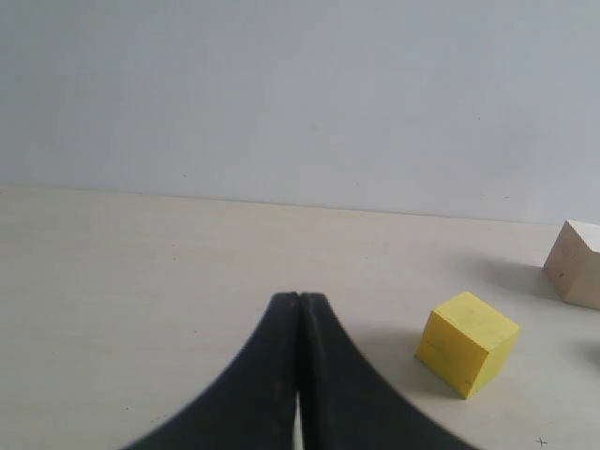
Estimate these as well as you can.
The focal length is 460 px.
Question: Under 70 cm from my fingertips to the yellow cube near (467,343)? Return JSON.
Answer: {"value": true}

